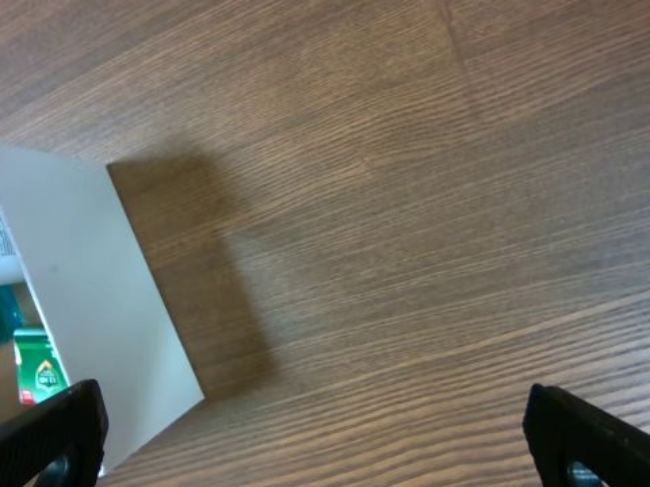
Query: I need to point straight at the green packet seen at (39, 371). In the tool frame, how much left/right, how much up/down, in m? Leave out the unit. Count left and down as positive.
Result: 0.201, 0.137
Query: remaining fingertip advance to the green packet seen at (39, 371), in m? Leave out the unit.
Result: 0.165
